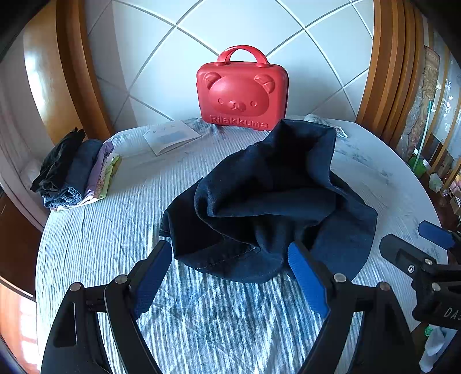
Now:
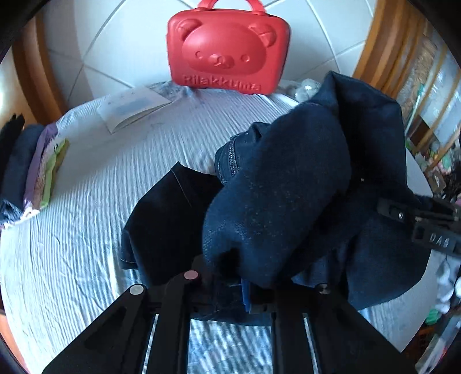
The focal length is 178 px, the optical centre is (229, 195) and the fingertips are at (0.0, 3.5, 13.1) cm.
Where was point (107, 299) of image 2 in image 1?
[142, 257]
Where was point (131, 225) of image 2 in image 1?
[170, 208]
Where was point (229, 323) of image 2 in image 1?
[219, 278]
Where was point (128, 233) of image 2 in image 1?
[168, 213]
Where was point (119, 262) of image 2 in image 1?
[157, 234]
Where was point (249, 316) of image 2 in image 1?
[232, 272]
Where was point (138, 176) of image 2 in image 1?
[175, 185]
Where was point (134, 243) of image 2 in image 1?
[170, 218]
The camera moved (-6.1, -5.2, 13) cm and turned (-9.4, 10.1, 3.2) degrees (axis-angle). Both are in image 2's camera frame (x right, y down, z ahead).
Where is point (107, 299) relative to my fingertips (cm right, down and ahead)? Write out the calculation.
Same point in image 1: (142, 257)
Lens distortion: too large to triangulate
Depth by eye ≈ 16.4 cm
Right of the camera ≈ -16.1 cm
Down from the camera ≈ 13.7 cm
Offset = (right, down, depth) − fingertips = (-16.1, 13.7, 16.4) − (0.0, 3.5, 13.1) = (-16.1, 10.2, 3.3) cm
Between the fingers? no
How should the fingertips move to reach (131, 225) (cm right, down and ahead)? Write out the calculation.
Same point in image 1: (170, 208)
Lens distortion: too large to triangulate
Depth by eye ≈ 17.5 cm
Right of the camera ≈ -10.8 cm
Down from the camera ≈ 3.4 cm
Offset = (right, down, depth) − fingertips = (-10.8, 3.4, 17.5) − (0.0, 3.5, 13.1) = (-10.8, -0.1, 4.4) cm
Between the fingers? no
